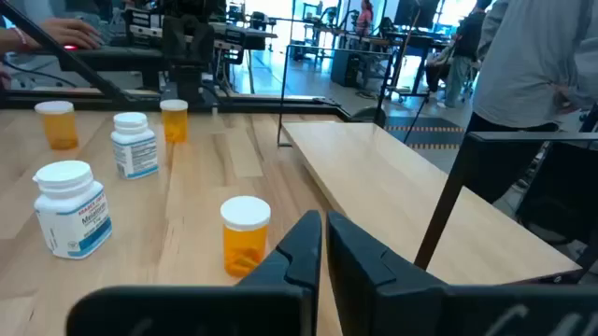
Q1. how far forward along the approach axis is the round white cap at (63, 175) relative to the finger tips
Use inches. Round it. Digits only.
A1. 6

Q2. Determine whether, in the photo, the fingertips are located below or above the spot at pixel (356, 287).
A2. above

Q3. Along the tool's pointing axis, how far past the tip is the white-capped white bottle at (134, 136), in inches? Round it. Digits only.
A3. 11

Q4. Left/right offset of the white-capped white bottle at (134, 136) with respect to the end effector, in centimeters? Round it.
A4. 23 left

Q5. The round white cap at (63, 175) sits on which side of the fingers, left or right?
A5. left

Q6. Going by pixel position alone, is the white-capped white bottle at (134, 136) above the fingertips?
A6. yes

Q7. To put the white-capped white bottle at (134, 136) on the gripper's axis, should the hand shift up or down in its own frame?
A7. down

